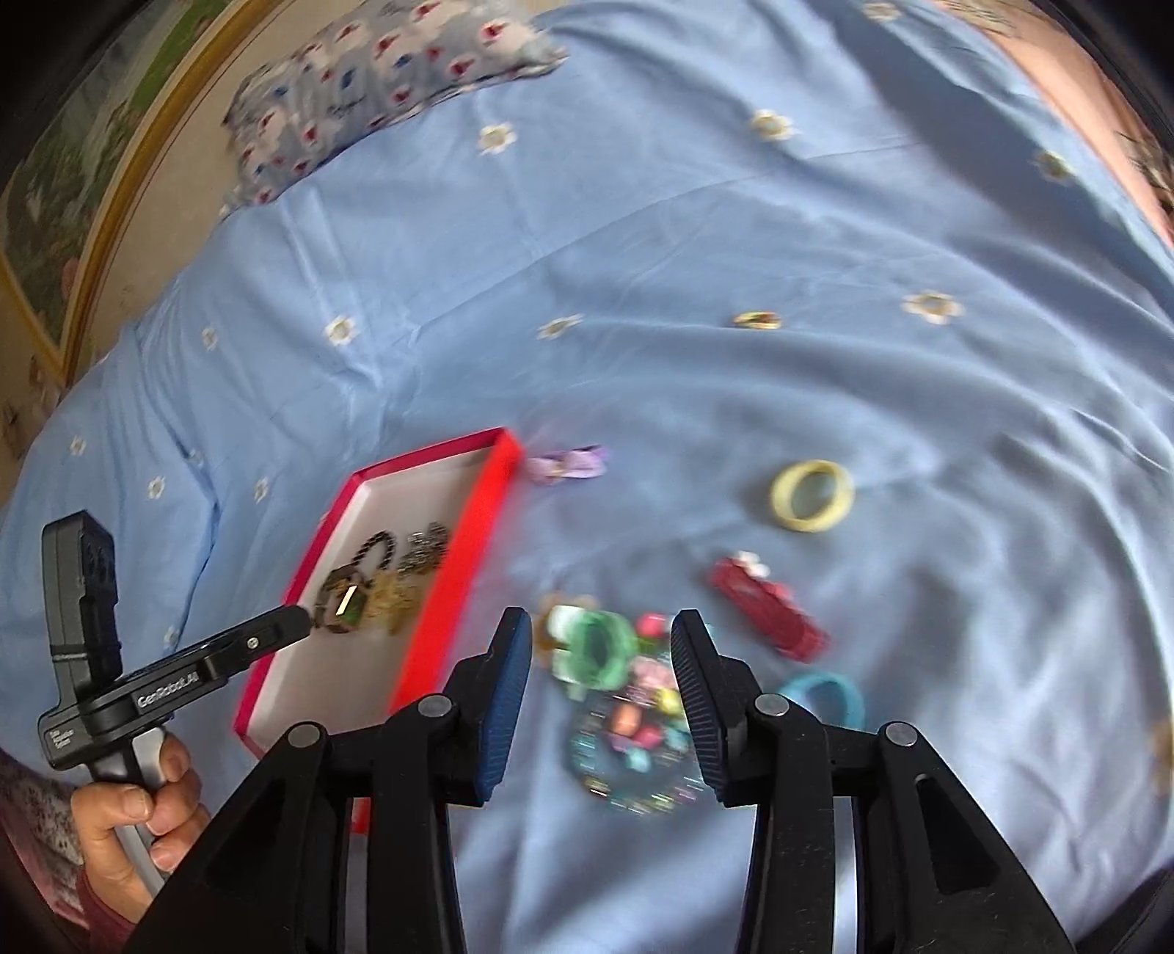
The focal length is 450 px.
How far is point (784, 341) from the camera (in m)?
0.254
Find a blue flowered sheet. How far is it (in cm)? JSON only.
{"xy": [858, 173], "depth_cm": 30.5}
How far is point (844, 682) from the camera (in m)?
0.138
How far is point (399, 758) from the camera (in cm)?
5.9
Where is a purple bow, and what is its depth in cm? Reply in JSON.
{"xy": [585, 461], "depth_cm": 26.4}
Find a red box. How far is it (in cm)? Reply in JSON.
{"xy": [340, 680], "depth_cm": 27.1}
